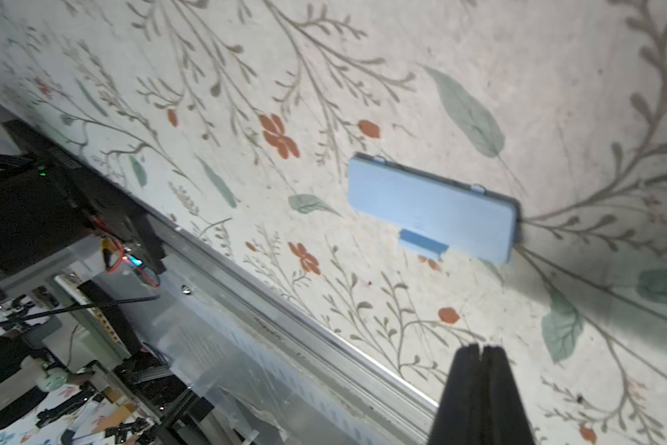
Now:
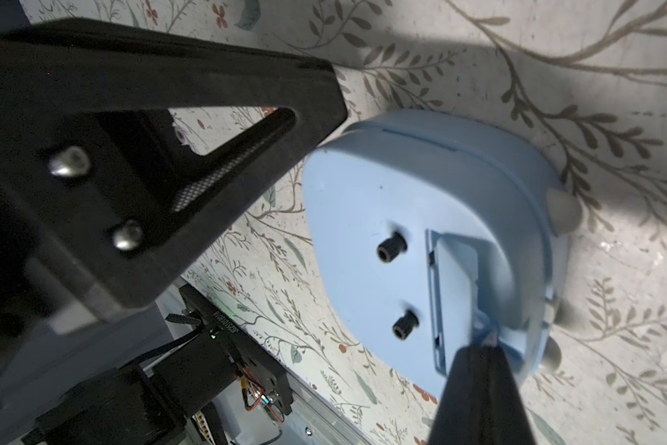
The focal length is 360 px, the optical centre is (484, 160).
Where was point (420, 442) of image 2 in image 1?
[298, 249]
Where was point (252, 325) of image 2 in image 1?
[87, 147]
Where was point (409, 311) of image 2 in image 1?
out of view
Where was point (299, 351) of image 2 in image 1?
[138, 160]
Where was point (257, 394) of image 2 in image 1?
[121, 254]
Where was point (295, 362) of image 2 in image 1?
[143, 184]
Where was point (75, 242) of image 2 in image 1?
out of view
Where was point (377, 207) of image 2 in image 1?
out of view
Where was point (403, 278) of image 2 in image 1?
out of view
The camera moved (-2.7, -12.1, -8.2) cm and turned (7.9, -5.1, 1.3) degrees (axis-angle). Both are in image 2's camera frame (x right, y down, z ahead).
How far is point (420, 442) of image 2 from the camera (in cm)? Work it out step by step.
Same point in image 1: (298, 249)
Lens distortion: small, but non-square pixels can throw off triangulation
Depth ≈ 25.4 cm
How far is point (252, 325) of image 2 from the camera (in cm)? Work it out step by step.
Same point in image 1: (87, 147)
Lens distortion: small, but non-square pixels can throw off triangulation
Depth ≈ 36.4 cm
